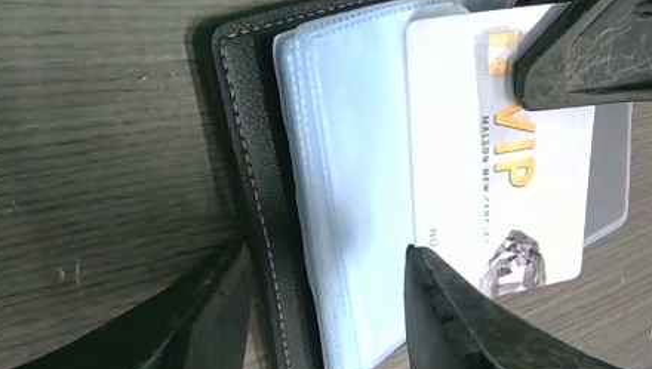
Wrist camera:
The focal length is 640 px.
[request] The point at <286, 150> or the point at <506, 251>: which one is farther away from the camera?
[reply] The point at <506, 251>, I'd say.
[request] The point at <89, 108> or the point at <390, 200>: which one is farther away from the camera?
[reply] The point at <390, 200>, I'd say.
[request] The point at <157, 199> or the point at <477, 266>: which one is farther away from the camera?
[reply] The point at <477, 266>, I'd say.
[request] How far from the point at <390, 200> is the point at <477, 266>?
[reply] It's about 4.0 centimetres.
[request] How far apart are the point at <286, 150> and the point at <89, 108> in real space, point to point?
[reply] About 4.5 centimetres.
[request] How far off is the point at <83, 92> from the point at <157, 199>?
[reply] 2.7 centimetres or so.
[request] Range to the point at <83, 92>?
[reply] 12.2 centimetres from the camera.
